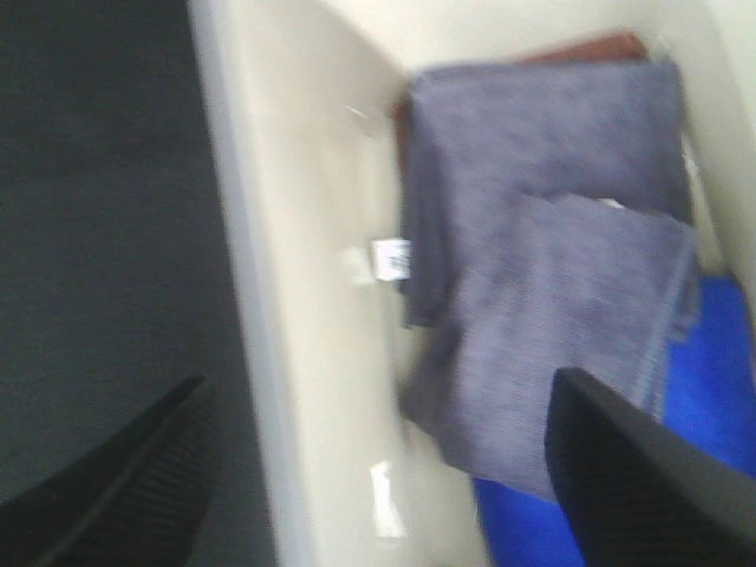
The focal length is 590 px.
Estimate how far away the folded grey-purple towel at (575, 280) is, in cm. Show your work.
True size: about 17.2 cm
Endpoints: (408, 280), (697, 280)
Size in pixels = 697 - 408 = 289 px
Distance = focal length * true size / size in pixels = 590 * 17.2 / 289 = 35.1 cm
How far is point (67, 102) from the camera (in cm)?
47.5
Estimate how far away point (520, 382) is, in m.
0.343
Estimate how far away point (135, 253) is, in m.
0.444
